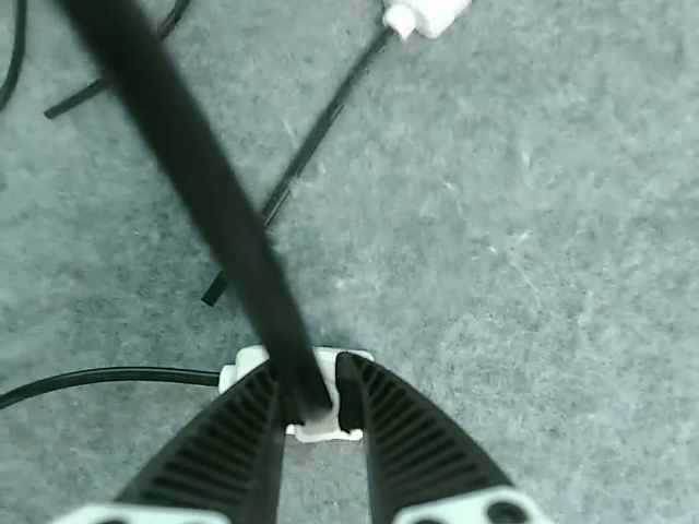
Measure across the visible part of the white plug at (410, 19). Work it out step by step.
Physical span ≈ 2.6 cm
Opposite edges: (383, 19), (453, 19)
Span in the image = 453 - 383 = 70 px
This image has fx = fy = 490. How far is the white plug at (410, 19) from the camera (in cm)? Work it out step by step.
Depth = focal length * physical span / span in the image = 490 * 2.6 / 70 = 18.2 cm
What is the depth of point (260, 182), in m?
0.195
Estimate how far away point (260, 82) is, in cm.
19.8
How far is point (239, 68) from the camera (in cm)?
20.0
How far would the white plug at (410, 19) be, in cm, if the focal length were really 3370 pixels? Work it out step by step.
Depth = focal length * physical span / span in the image = 3370 * 2.6 / 70 = 125.2 cm
